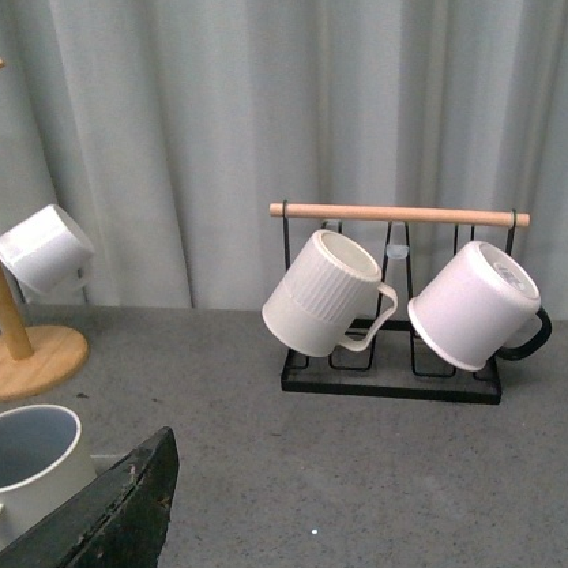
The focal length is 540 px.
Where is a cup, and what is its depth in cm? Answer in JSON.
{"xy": [331, 282], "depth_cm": 47.6}
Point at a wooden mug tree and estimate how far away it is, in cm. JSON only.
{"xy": [25, 361], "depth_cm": 59.1}
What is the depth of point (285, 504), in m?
0.436
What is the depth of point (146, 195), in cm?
62.3
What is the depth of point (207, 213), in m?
0.653
